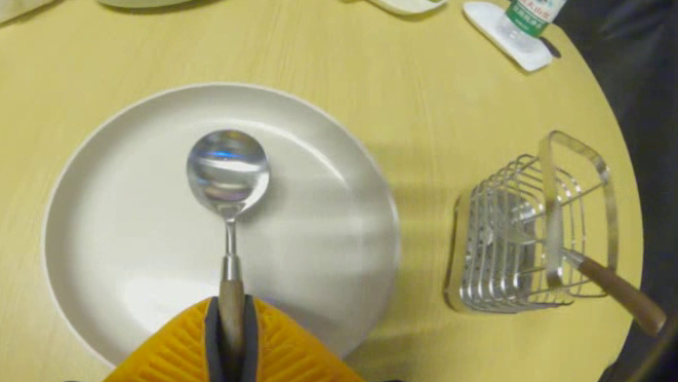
Tell me the distance from the viewpoint to the point at (304,319). A rough figure will do.
=> 183 millimeters
How far is the white plate seen at (128,245) from me, looking through this camera? A rough figure will do.
=> 172 millimeters
